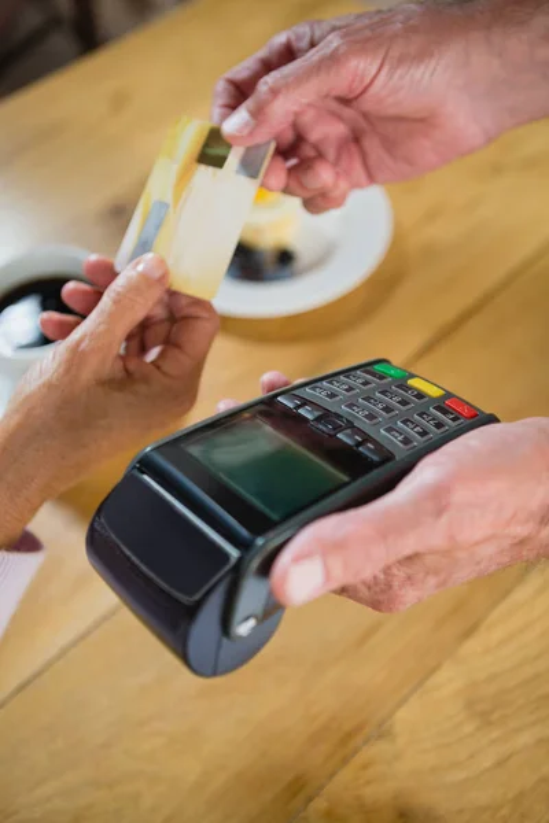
> Wider than 0.097 m? I mean the gold credit card at pixel column 195, row 206.
No
> Wider than 0.036 m? I mean the payment terminal at pixel column 260, row 499.
Yes
> Which sits closer to the camera, the white saucer at pixel column 320, row 261 or the payment terminal at pixel column 260, row 499, in this frame?
The payment terminal
> Which one is closer to the lens, the gold credit card at pixel column 195, row 206 or the card reader keypad at pixel column 379, row 410, in this image?
The card reader keypad
> longest dimension the card reader keypad at pixel column 379, row 410
(Unit: meters) Round it.
0.08 m
